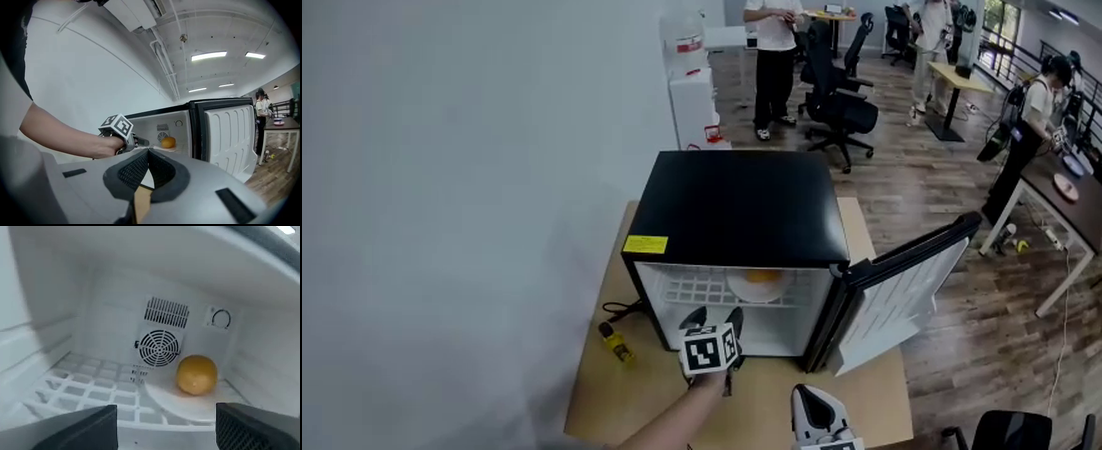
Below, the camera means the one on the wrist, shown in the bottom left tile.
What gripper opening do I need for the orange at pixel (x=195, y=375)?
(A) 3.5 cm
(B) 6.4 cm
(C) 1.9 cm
(B) 6.4 cm
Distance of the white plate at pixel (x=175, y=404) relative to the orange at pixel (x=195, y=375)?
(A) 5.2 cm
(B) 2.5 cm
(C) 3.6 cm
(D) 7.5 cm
(A) 5.2 cm
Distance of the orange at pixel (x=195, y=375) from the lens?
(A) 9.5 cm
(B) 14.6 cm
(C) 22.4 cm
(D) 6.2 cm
(C) 22.4 cm
